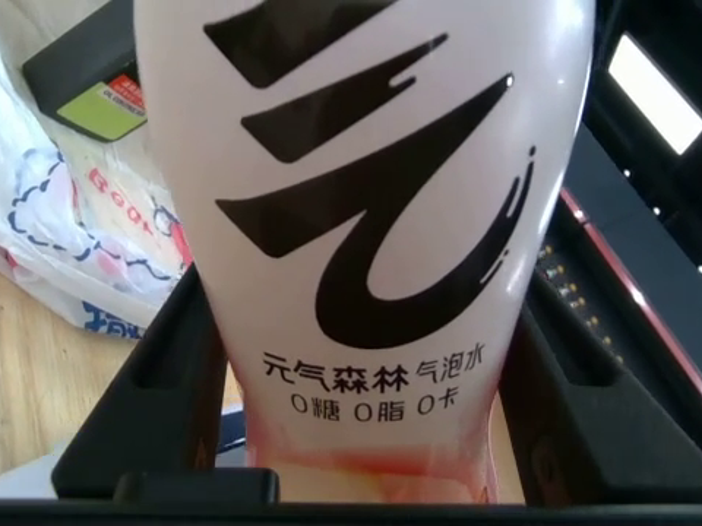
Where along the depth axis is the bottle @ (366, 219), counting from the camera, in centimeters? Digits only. 6.3
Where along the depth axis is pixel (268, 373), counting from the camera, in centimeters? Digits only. 8.1
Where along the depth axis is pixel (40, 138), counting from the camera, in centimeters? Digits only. 19.8
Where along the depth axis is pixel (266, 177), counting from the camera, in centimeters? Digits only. 6.1
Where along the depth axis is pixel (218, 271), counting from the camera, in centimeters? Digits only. 7.4
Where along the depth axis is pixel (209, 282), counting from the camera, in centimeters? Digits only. 7.8
